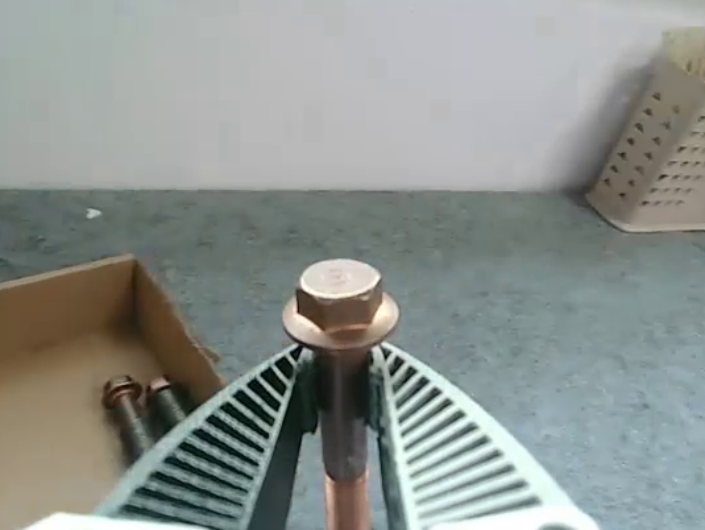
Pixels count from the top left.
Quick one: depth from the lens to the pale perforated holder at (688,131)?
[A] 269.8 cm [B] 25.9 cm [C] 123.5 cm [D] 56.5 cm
[D] 56.5 cm
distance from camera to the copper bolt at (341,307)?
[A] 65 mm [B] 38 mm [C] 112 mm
[C] 112 mm
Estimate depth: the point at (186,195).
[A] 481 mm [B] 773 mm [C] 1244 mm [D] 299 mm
[A] 481 mm
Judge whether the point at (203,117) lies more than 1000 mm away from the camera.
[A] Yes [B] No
[B] No
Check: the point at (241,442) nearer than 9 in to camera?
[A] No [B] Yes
[B] Yes
